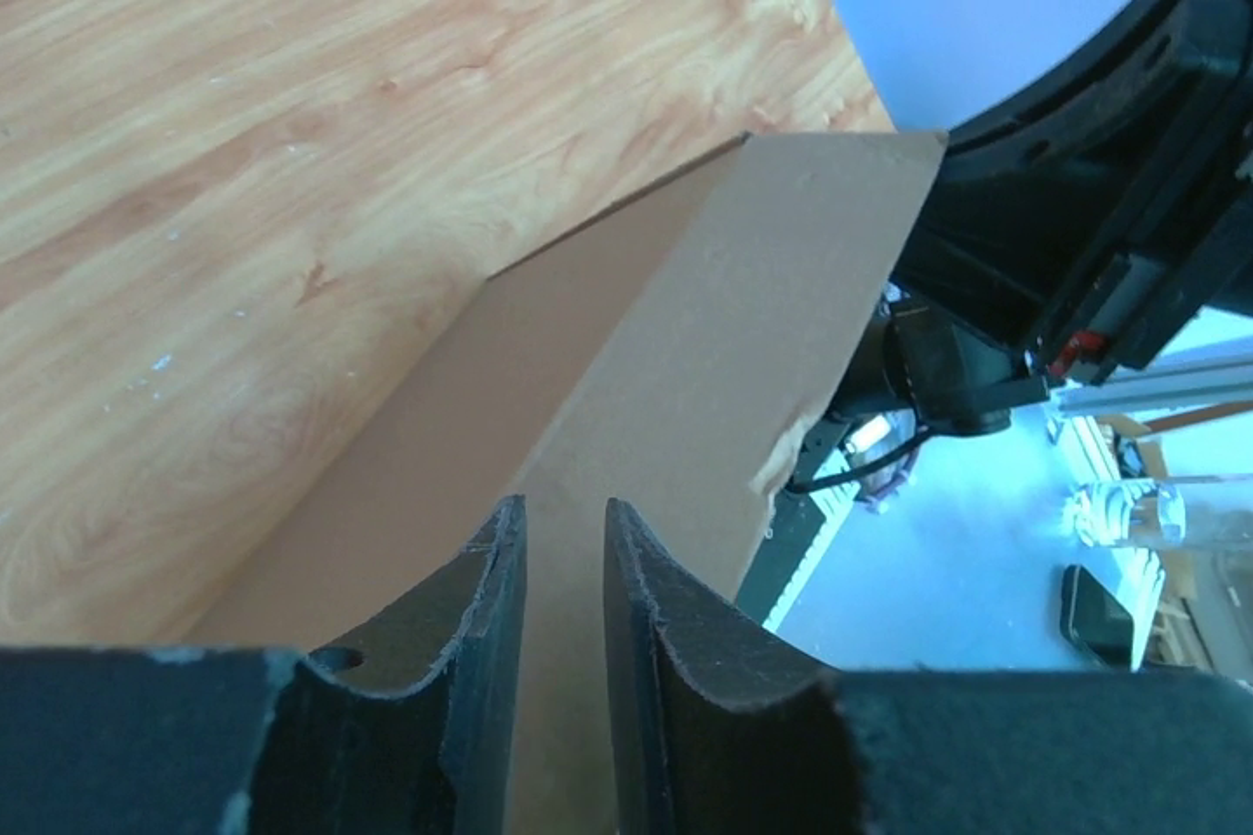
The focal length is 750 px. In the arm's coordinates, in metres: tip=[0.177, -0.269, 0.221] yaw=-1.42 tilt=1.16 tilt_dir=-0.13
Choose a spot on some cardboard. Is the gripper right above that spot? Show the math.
Cardboard: at (630, 374)
Going straight down, the gripper lands at: (399, 527)
Offset right in the image ≈ 0.035 m
Offset up in the image ≈ 0.038 m
Image right, in the arm's axes = (cos(yaw), sin(yaw)) = (cos(-1.42), sin(-1.42)) = (0.150, -0.989)
Image up, in the arm's axes = (-sin(yaw), cos(yaw)) = (0.989, 0.150)
Move = offset right × image right + offset up × image up = 0.035 × (0.150, -0.989) + 0.038 × (0.989, 0.150) = (0.043, -0.029) m
New position = tip + move = (0.177, -0.269) + (0.043, -0.029) = (0.220, -0.298) m
Length of the move = √(0.043² + (-0.029)²) = 0.052 m
Lined up (within 0.02 m)? 0.052 ≥ 0.02, so no
